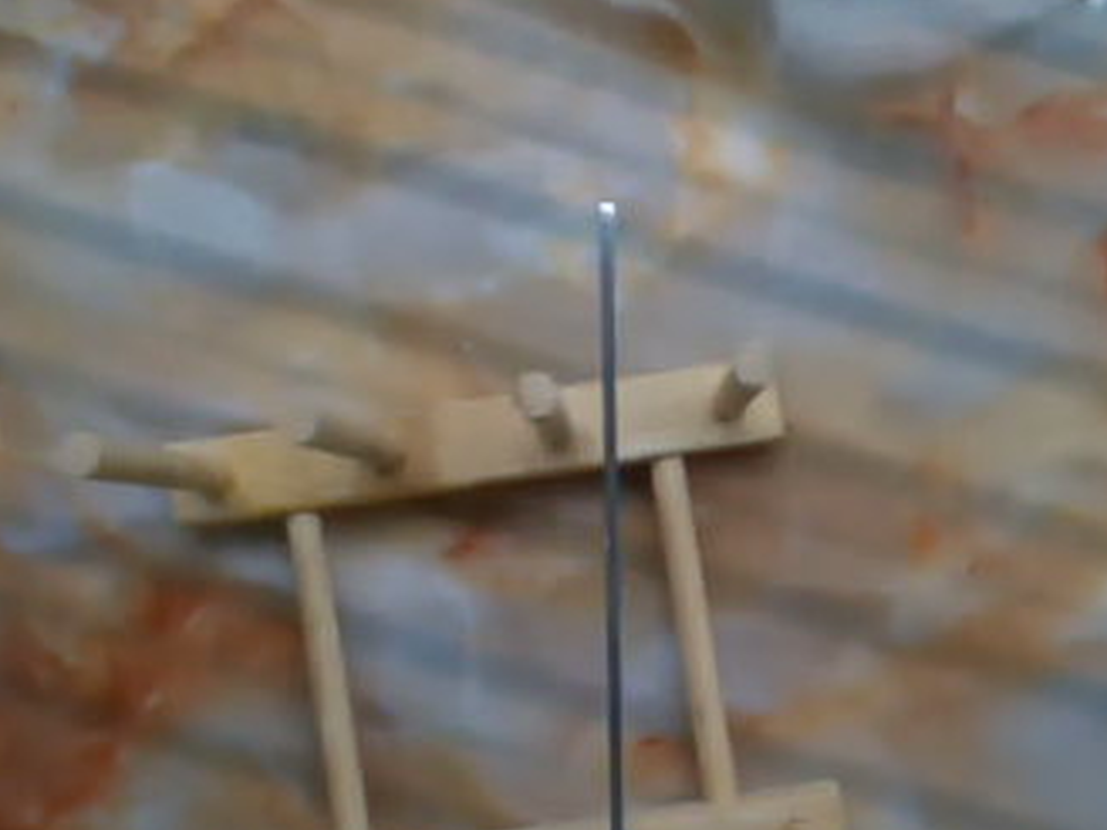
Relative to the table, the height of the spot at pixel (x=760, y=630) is 0 cm.
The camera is 39 cm above the table.
